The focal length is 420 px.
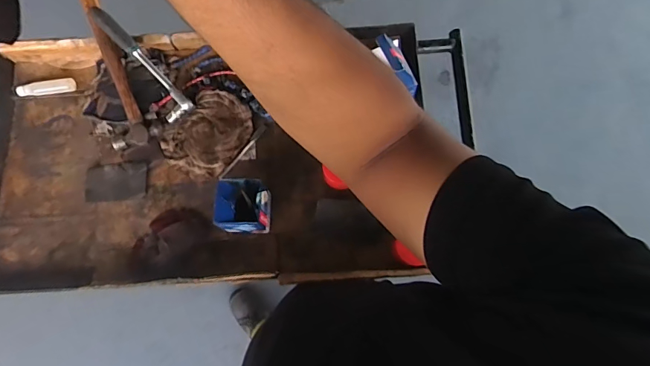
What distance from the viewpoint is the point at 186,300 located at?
1.573 meters

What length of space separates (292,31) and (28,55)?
0.774 m

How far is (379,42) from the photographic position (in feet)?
2.118

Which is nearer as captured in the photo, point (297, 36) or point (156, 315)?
point (297, 36)

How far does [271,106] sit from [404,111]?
0.106 m

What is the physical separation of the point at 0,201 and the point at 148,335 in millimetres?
1024

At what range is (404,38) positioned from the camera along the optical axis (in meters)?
0.789

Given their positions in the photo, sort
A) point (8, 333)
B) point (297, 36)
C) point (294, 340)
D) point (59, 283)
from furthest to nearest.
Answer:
point (8, 333) → point (59, 283) → point (294, 340) → point (297, 36)

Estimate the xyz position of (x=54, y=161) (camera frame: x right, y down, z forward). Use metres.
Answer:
(-0.514, -0.042, 0.794)

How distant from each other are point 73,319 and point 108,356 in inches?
7.66

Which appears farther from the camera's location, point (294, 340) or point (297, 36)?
point (294, 340)

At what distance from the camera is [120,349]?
161.3 cm

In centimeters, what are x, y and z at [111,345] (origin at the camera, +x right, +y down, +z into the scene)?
(-82.4, 62.6, 160.8)

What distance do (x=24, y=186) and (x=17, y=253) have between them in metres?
0.122

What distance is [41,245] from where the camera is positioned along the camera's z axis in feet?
2.493

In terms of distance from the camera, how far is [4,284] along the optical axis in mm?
736

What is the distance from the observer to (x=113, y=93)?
789mm

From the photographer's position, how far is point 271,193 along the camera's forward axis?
2.569 feet

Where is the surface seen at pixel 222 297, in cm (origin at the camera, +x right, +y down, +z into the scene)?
(-37.3, 41.7, 152.4)

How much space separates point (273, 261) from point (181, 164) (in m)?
0.248

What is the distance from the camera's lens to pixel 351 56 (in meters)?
0.310

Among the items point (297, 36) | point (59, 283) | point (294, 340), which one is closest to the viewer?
point (297, 36)

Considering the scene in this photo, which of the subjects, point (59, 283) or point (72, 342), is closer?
point (59, 283)
